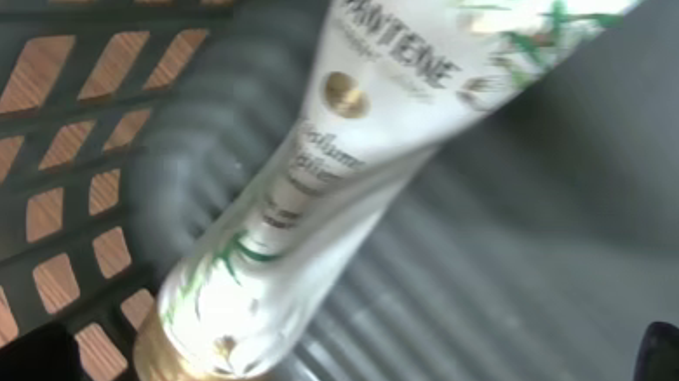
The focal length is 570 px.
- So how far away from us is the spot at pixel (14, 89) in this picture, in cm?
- 13.2 cm.
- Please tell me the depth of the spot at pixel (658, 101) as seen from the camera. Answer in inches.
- I'd say 5.6 in.
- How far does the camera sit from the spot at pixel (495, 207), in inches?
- Approximately 6.8 in.
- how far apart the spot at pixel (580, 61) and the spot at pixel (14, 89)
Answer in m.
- Best guess: 0.141 m.
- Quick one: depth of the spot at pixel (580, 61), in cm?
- The spot at pixel (580, 61) sits about 14.7 cm away.
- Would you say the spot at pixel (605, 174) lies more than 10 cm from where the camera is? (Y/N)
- Y.
